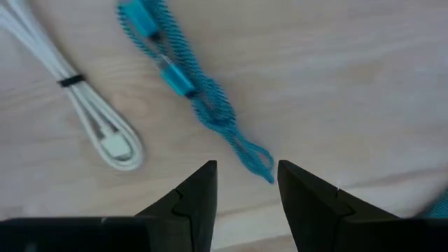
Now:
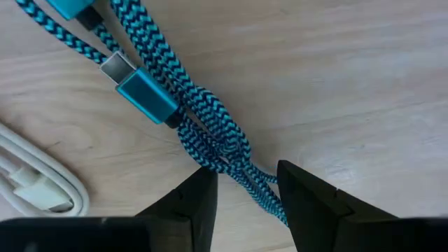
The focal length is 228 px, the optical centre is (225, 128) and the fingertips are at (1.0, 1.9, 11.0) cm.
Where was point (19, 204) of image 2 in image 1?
[102, 150]
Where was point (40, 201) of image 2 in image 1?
[113, 150]
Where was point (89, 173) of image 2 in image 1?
[144, 134]
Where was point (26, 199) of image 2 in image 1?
[106, 147]
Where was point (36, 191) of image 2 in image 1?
[113, 141]
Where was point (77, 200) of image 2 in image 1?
[135, 152]
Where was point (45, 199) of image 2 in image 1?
[117, 148]
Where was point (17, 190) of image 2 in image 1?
[103, 140]
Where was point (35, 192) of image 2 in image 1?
[113, 142]
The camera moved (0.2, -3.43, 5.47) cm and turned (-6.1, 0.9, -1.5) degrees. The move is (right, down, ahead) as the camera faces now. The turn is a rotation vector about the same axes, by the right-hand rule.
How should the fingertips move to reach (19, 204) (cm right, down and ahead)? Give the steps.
Same point in image 1: (102, 150)
Lens distortion: small
Without the rotation = (102, 150) rotated by (6.1, -0.9, 1.5) degrees = (98, 122)
Parallax in y = 122 - 204 = -82 px
Pixels from centre = 122 - 128 = -6 px
Depth = (focal length * move down - pixels from centre * move ahead) / parallax = (228 * (-3.43) - (-6) * 5.47) / (-82) = (-782.04 - (-32.82)) / (-82) = -749.22 / (-82) = 9.1 cm
Right of the camera ~ -8.4 cm
Down from the camera ~ 3.1 cm
Offset = (right, down, depth) - fingertips = (-8.4, 3.1, 9.1) - (1.0, 1.9, 11.0) = (-9.4, 1.2, -1.9) cm
Would the fingertips close on that exact spot? no
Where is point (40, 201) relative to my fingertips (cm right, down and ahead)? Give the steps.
Same point in image 1: (113, 150)
Lens distortion: small
Without the rotation = (113, 150) rotated by (6.1, -0.9, 1.5) degrees = (109, 123)
Parallax in y = 123 - 201 = -78 px
Pixels from centre = 123 - 128 = -5 px
Depth = (focal length * move down - pixels from centre * move ahead) / parallax = (228 * (-3.43) - (-5) * 5.47) / (-78) = (-782.04 - (-27.35)) / (-78) = -754.69 / (-78) = 9.7 cm
Right of the camera ~ -8.0 cm
Down from the camera ~ 3.2 cm
Offset = (right, down, depth) - fingertips = (-8.0, 3.2, 9.7) - (1.0, 1.9, 11.0) = (-9.0, 1.3, -1.3) cm
Would the fingertips close on that exact spot? no
